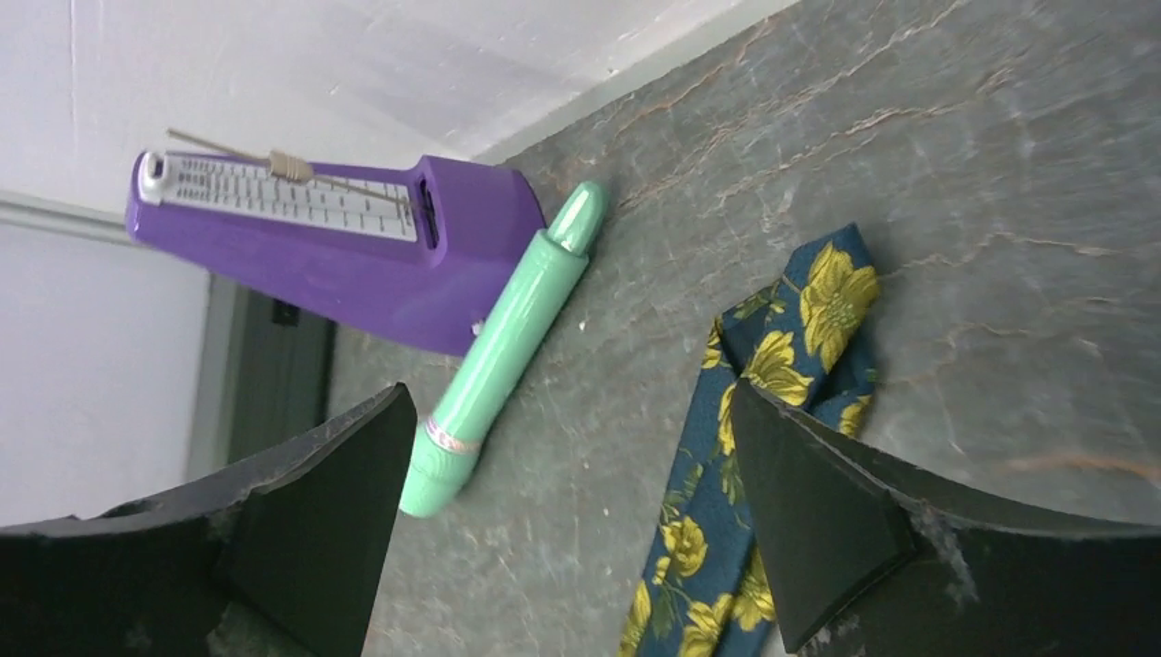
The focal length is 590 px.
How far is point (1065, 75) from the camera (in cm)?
16.9
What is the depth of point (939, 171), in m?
0.19
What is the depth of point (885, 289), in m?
0.20
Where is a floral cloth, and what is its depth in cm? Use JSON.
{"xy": [787, 342], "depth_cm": 21.0}
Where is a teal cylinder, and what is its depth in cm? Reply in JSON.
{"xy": [453, 431], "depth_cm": 34.9}
